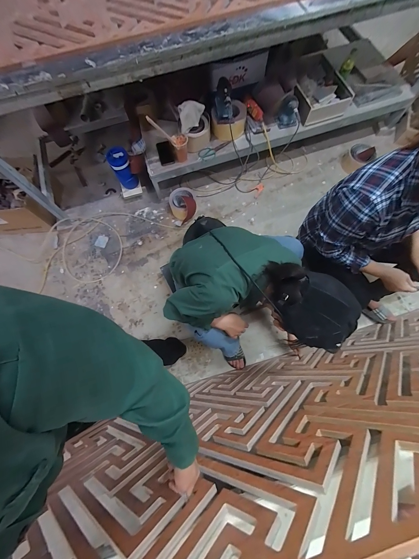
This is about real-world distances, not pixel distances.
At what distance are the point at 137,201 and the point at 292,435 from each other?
61.67 inches

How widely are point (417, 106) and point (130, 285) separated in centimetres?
228.7

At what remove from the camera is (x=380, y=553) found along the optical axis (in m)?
0.28

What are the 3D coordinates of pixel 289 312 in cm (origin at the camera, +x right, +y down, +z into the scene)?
(19.2, 7.9, 52.1)

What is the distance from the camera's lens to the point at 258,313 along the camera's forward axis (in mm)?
1260

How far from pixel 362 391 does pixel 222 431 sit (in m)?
0.44

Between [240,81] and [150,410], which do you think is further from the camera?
[240,81]

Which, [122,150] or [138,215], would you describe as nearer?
[122,150]

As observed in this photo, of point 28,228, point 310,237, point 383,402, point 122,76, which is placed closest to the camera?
point 383,402

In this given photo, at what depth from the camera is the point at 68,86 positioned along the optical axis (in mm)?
797

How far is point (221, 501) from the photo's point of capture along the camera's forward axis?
1.404 feet

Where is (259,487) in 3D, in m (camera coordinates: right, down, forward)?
(0.101, 0.419, 0.439)

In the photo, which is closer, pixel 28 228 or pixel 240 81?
pixel 240 81

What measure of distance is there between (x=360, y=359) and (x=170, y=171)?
135.1 centimetres

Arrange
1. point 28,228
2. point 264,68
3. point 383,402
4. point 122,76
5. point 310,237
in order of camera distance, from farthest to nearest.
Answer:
point 28,228
point 264,68
point 310,237
point 122,76
point 383,402

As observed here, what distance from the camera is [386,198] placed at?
0.66m

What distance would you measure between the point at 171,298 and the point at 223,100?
1055 millimetres

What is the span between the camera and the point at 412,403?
1.761 feet

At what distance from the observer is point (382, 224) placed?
705 millimetres

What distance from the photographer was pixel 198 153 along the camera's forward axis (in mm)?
1286

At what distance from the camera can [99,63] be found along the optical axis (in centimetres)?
78.9

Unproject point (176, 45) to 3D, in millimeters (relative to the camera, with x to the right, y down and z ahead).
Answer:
(-116, -826, 768)

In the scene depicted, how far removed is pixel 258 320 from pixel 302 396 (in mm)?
548
